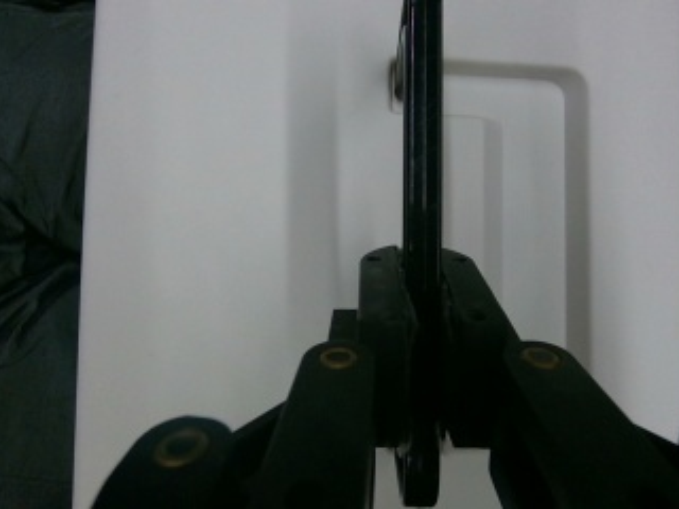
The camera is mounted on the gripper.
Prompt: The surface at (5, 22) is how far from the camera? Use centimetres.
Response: 32.6 cm

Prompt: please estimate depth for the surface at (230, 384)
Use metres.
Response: 0.168 m

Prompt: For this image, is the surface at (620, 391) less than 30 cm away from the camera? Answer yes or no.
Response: yes

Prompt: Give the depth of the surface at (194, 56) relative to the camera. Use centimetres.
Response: 16.9 cm

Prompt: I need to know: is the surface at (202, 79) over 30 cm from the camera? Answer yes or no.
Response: no

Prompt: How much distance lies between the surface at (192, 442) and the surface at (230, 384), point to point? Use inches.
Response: 4.3 in

